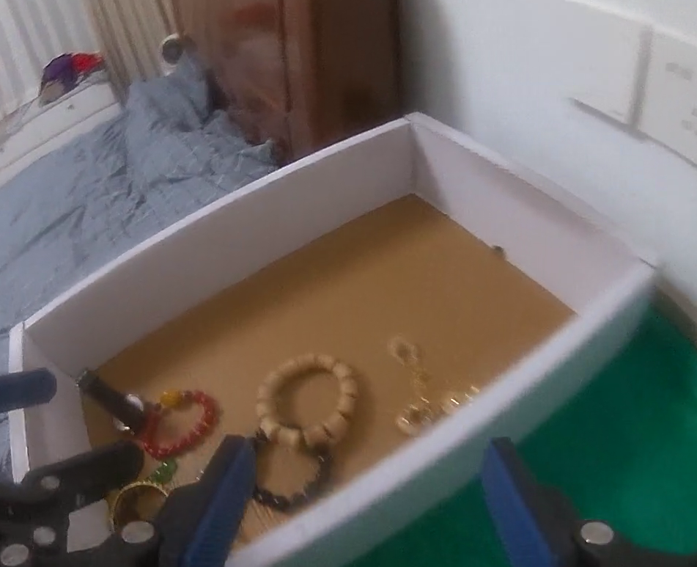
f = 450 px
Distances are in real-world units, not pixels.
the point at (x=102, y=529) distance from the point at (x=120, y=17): 107.6 inches.
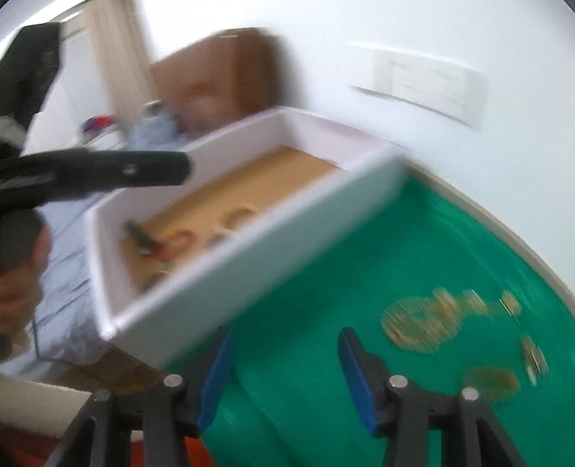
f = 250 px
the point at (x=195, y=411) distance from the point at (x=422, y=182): 18.1 inches.
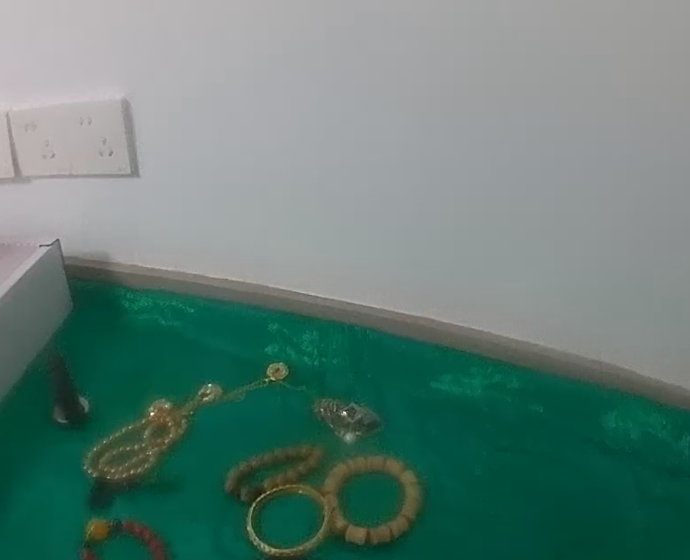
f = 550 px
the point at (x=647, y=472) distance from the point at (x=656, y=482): 0.6 inches.
